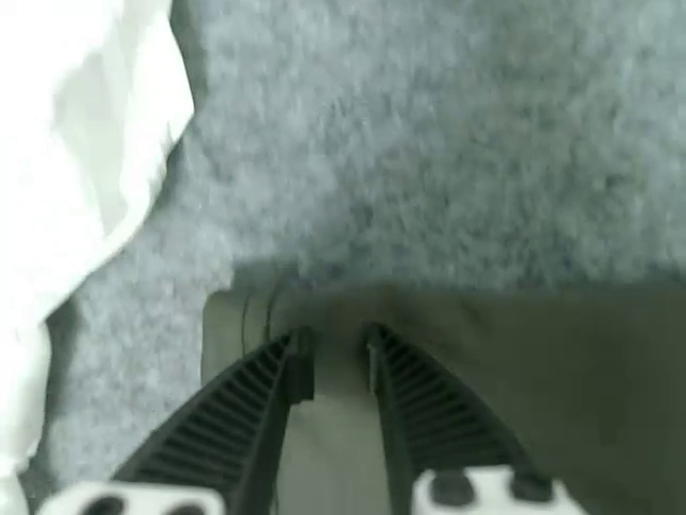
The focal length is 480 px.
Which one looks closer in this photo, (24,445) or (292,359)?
(292,359)

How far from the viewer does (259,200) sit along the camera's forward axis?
0.143 metres

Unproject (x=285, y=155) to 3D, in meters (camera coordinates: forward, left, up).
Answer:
(0.141, 0.016, 0.030)

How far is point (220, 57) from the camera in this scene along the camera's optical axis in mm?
139

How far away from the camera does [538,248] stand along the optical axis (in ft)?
0.466

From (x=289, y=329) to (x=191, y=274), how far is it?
0.037m

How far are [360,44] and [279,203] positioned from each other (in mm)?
51

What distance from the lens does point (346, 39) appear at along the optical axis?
0.138 m

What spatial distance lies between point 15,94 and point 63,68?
0.013 metres

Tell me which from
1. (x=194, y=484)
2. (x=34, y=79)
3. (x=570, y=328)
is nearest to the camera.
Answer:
(x=194, y=484)

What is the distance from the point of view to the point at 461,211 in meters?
0.142

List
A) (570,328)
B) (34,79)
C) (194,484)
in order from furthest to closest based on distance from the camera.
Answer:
1. (570,328)
2. (34,79)
3. (194,484)

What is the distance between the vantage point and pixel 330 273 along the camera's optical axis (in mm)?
145

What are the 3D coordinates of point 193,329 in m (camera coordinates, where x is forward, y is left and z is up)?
(0.148, 0.045, -0.022)

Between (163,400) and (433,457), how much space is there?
3.82 inches

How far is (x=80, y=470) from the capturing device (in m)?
0.154

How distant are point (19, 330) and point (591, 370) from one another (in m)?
0.154

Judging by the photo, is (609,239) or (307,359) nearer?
(307,359)

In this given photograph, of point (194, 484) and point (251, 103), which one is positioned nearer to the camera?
point (194, 484)

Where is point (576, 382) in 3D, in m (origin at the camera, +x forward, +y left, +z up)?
(0.132, -0.064, -0.034)

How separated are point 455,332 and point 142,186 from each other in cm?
9.4

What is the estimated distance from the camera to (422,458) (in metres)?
0.085

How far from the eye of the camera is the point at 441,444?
0.088 metres
